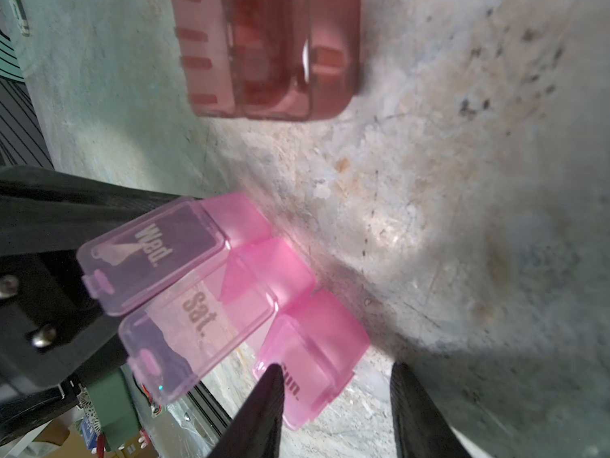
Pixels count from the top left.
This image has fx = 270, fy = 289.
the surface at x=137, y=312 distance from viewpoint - 9 cm
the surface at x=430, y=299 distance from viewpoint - 8 cm
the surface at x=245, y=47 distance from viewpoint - 7 cm
